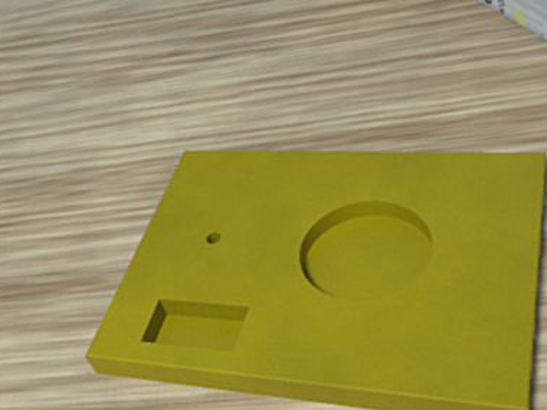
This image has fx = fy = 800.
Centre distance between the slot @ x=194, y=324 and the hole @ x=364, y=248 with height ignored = 6.1 centimetres
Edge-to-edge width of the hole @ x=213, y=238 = 0.5 centimetres
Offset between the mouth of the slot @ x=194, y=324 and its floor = 0.9 centimetres
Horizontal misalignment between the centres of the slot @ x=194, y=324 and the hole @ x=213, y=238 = 3.8 centimetres
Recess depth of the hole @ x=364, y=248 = 0.7 centimetres
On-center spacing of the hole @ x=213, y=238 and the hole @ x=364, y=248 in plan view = 5.4 centimetres
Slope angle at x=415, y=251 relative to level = 0°
